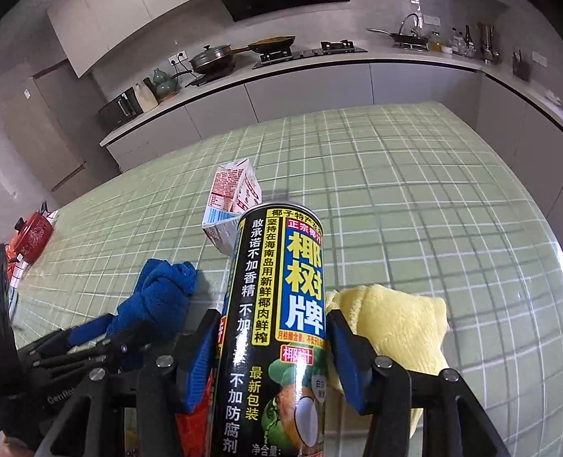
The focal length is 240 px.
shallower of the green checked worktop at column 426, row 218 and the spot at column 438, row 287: The spot at column 438, row 287.
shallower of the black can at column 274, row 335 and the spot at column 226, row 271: The black can at column 274, row 335.
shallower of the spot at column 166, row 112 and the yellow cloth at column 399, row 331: The yellow cloth at column 399, row 331.
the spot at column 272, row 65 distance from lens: 118.8 cm.
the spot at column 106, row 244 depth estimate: 31.0 cm.
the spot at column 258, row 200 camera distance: 25.6 cm.
